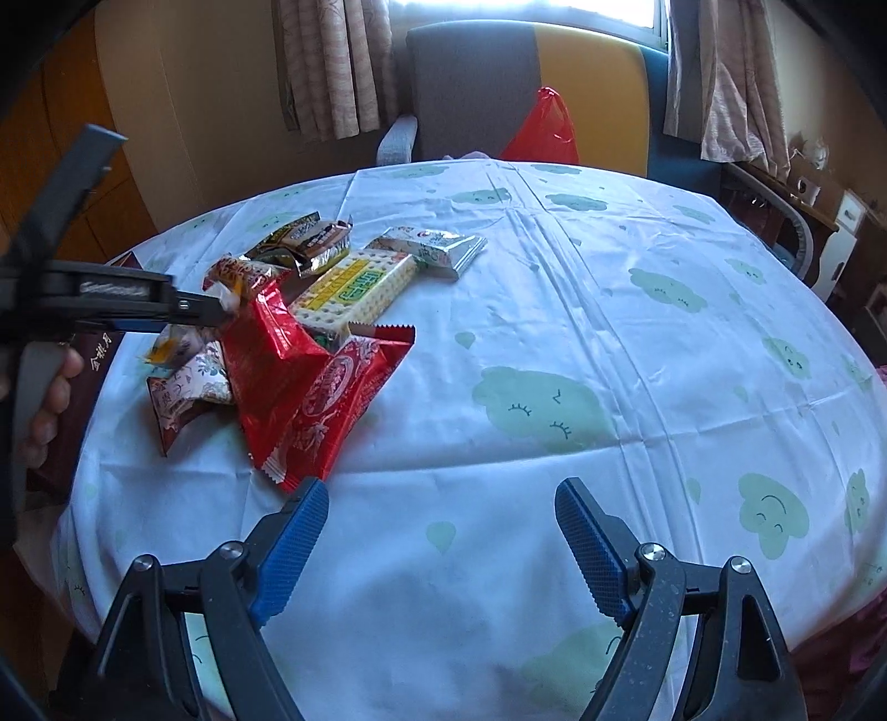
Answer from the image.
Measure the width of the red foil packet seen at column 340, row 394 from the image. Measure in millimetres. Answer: 26 millimetres
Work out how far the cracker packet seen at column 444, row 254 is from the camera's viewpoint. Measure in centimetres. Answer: 22.4 centimetres
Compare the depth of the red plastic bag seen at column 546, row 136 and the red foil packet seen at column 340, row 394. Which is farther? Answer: the red plastic bag
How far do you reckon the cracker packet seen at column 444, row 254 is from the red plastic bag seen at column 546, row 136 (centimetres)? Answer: 53.4 centimetres
